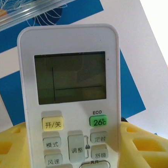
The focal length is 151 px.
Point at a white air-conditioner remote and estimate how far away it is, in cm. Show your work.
Location: (69, 79)
Edges: (23, 98), (119, 95)
Apparent span = √((119 - 23)² + (98 - 95)²) = 96 px
True span ≈ 5.2 cm
Distance from the camera = focal length · true span / apparent span = 151 · 5.2 / 96 = 8.2 cm
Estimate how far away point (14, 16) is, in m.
0.695
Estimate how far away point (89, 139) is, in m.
0.084
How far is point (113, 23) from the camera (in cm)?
72.9
